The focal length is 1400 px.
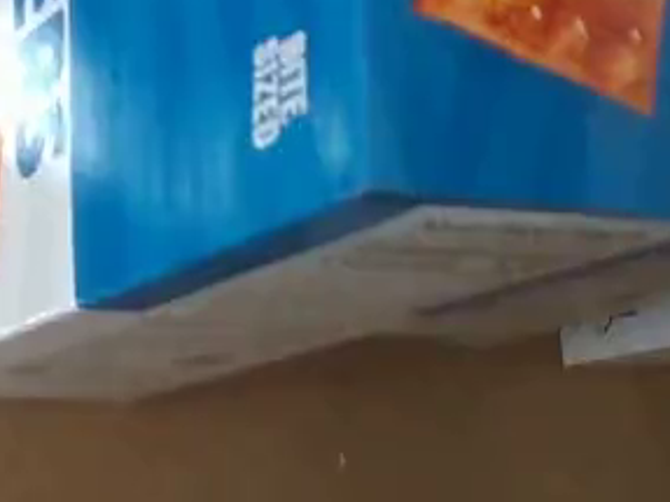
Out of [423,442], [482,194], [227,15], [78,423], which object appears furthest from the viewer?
[423,442]

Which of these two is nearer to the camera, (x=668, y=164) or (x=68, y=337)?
(x=668, y=164)

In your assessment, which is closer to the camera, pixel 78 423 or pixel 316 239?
pixel 316 239

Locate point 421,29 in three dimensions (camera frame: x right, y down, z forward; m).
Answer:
(0.010, -0.025, 0.160)

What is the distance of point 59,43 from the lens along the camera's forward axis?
22.9 centimetres

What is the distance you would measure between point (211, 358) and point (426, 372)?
14.5 cm

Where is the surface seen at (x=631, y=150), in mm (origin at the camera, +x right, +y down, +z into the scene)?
(36, -12, 171)

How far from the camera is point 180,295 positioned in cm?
21.2

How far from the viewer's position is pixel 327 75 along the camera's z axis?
0.163 meters

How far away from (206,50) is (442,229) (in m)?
0.041

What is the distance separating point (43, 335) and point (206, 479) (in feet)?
0.464

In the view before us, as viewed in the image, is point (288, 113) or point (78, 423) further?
point (78, 423)

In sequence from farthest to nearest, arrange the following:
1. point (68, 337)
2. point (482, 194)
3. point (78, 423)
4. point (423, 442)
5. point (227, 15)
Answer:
point (423, 442), point (78, 423), point (68, 337), point (227, 15), point (482, 194)

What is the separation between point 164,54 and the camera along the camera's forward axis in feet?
0.652

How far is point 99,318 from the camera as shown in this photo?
227 mm

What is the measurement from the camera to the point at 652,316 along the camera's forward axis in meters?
0.426

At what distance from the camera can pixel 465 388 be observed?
43.0 centimetres

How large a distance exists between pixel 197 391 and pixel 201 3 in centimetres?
20.1

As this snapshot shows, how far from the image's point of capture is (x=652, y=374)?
0.471 meters

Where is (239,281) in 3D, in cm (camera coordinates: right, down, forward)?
(-1.4, 0.4, 20.3)

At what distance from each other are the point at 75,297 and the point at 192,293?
0.021 m

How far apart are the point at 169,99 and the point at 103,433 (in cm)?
18.0

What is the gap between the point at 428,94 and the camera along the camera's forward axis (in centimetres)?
15.9
